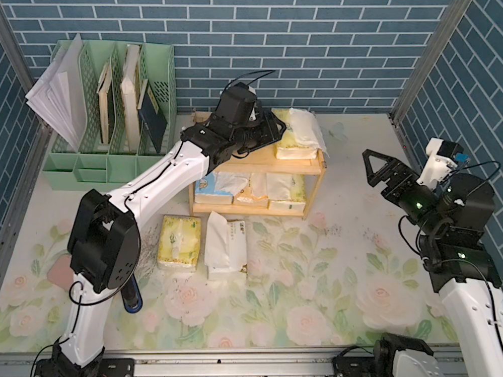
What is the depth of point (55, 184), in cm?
105.3
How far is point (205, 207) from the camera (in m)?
0.985
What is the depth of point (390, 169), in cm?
64.9
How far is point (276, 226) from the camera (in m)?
0.981
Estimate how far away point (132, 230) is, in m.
0.497
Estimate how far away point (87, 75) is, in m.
1.070
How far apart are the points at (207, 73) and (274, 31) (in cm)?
24.2
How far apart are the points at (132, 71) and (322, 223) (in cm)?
64.3
